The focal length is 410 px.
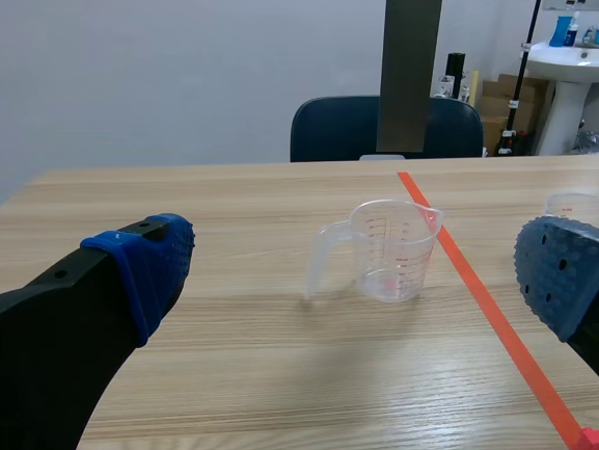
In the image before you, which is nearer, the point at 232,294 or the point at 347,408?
the point at 347,408

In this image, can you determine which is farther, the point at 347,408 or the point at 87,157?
the point at 87,157

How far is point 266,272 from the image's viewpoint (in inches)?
19.19

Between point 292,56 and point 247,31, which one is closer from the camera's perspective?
point 247,31

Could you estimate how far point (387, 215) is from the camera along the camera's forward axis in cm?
45.9

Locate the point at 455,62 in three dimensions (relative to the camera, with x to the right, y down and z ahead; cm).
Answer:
(73.9, -76.8, 192.2)

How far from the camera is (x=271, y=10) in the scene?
1.177m

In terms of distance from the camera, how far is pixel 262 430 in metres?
0.310

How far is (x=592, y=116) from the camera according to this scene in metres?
2.346

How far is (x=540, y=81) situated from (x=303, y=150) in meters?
2.114

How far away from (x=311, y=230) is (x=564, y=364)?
333 millimetres

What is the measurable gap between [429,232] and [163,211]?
1.305 feet

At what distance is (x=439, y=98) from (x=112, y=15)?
2.506 feet

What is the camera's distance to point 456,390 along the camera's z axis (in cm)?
33.6

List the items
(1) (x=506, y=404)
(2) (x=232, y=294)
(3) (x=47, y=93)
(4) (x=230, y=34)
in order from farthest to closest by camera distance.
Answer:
(4) (x=230, y=34)
(3) (x=47, y=93)
(2) (x=232, y=294)
(1) (x=506, y=404)

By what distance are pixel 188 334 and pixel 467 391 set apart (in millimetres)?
263

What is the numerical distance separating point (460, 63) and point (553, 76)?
622 mm

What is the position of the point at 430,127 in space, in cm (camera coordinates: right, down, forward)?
(29.9, -22.2, 92.6)

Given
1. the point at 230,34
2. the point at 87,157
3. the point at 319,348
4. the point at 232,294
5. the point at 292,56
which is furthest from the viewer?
the point at 292,56

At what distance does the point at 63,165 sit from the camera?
984 millimetres

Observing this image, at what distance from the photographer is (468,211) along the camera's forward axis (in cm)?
61.0

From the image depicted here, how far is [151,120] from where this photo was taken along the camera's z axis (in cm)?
109.4

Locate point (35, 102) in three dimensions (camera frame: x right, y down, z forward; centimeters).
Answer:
(-56.8, -26.4, 90.5)
